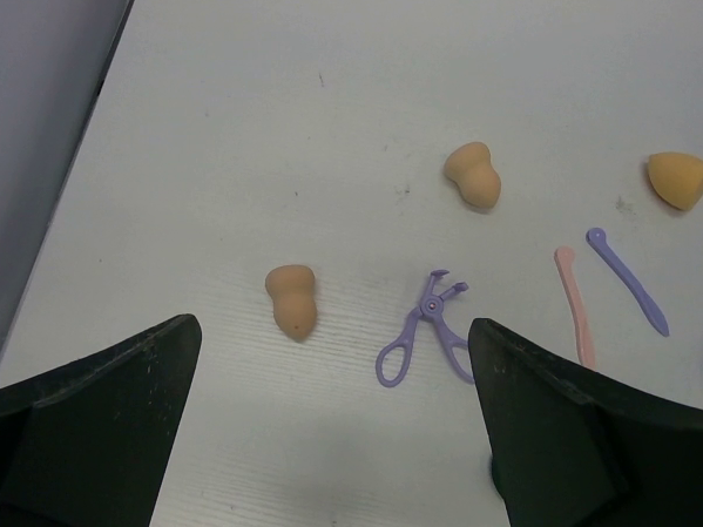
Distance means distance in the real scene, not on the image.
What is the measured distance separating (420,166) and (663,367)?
0.259 m

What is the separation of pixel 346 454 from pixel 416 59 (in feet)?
1.167

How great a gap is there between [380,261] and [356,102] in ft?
0.496

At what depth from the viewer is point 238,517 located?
32.4 cm

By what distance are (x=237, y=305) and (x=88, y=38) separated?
0.993ft

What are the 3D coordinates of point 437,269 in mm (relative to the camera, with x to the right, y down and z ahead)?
(71, 5, 380)

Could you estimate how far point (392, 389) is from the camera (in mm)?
353

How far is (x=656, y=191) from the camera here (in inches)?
15.84

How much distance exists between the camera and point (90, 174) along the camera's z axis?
39.4cm

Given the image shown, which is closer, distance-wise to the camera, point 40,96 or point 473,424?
point 473,424

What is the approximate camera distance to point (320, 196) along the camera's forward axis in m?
0.395

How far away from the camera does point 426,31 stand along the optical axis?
1.462ft

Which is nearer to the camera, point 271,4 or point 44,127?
point 44,127

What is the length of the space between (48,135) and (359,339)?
0.333m

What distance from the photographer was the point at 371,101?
42.2 cm

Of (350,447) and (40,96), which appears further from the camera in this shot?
(40,96)

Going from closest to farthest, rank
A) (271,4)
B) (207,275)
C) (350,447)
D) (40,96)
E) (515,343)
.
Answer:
(515,343), (350,447), (207,275), (40,96), (271,4)

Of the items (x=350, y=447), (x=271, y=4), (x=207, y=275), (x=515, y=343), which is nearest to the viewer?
(x=515, y=343)

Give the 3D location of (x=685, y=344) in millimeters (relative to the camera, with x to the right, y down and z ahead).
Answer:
(274, 66, 371)

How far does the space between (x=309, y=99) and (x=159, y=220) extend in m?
0.171

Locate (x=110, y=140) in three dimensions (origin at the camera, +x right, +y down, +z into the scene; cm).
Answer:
(-21.2, -10.9, 40.4)

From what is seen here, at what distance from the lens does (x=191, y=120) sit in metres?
0.411

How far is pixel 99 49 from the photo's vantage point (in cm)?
44.5
